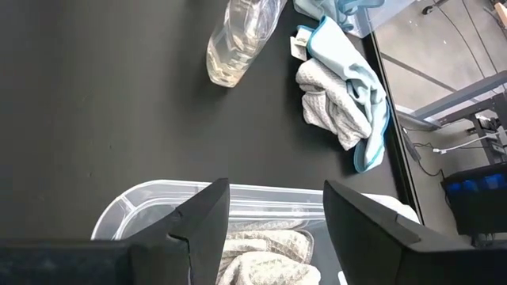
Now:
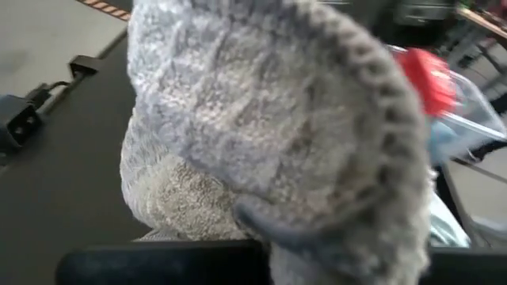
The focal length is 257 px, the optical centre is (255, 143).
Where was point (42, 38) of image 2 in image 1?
out of view
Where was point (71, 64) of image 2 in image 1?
out of view
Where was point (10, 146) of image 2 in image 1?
out of view
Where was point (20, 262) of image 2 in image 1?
out of view
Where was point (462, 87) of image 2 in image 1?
out of view
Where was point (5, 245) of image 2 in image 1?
out of view
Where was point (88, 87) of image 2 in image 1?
out of view
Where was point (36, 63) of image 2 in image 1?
out of view
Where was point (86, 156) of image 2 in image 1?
out of view
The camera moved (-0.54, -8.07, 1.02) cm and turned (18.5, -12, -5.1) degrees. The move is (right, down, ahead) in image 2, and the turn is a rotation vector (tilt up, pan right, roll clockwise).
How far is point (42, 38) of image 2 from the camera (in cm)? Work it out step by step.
Same point in image 1: out of view, so can't triangulate
Depth ~ 148.6 cm
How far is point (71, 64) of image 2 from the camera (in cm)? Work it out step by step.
Same point in image 1: out of view, so can't triangulate
Depth ~ 40.8 cm
